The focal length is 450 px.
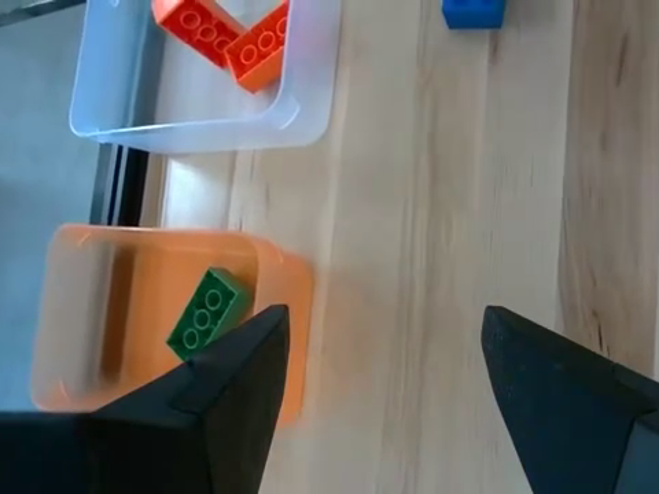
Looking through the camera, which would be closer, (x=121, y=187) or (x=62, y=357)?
(x=62, y=357)

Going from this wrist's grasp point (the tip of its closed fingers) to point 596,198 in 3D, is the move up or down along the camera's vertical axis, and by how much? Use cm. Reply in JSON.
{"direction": "up", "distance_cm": 4.5}

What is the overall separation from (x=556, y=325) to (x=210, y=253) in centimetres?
23.2

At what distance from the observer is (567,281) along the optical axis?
21.7 centimetres

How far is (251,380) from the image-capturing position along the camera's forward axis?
0.250ft

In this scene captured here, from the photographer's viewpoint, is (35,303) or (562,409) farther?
(35,303)

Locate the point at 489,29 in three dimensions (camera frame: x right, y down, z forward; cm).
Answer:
(9.2, -12.6, 25.2)

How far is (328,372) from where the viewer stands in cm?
27.5

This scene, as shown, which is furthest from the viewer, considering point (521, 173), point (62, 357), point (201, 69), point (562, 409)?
point (201, 69)

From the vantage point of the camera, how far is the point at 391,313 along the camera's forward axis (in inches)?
10.22

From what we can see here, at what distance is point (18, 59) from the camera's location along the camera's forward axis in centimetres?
212.7

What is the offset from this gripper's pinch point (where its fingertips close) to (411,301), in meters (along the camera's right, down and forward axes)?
(0.031, 0.011, 0.146)

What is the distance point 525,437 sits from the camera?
3.32 inches

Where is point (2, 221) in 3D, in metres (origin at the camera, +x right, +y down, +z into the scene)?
(-1.448, -0.112, 2.033)

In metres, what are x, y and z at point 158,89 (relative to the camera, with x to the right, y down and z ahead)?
(-0.142, -0.131, 0.378)

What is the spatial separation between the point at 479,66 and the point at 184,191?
23.1 cm

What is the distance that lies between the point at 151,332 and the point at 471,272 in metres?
0.245

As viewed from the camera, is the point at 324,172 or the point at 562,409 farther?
the point at 324,172

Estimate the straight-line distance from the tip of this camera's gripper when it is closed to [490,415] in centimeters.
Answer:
15.3

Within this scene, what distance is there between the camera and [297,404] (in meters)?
0.276

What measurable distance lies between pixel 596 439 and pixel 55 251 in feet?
1.135

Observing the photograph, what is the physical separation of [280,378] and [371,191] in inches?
7.60

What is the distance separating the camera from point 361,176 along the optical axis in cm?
28.0

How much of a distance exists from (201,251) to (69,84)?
199.0 cm

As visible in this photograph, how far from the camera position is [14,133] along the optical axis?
206.5 cm

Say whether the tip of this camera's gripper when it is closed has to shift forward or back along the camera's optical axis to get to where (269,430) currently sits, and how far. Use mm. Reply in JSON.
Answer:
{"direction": "back", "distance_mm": 19}

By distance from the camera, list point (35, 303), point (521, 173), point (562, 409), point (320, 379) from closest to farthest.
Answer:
point (562, 409) < point (521, 173) < point (320, 379) < point (35, 303)
